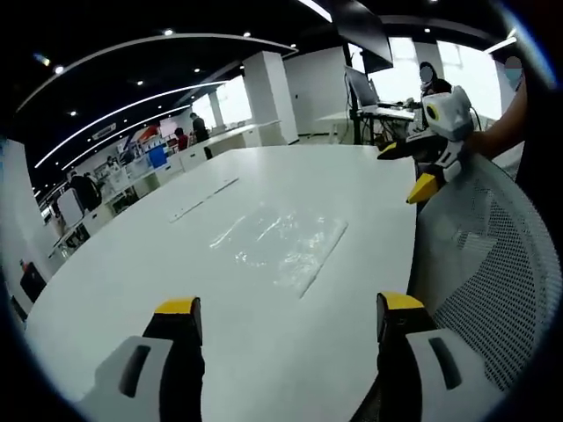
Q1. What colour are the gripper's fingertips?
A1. The gripper's fingertips are yellow and black.

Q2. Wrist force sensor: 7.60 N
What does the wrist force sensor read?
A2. The wrist force sensor reads 7.60 N.

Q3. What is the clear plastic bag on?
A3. The clear plastic bag is on the white table.

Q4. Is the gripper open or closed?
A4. It's open.

Q5. As seen in the photo, which lies farther from the camera: the spot at (198,202) or the spot at (163,169)? Use a full sentence.
A5. Checking the spot at (198,202) against the spot at (163,169), the farther from the camera turns out to be the spot at (163,169).

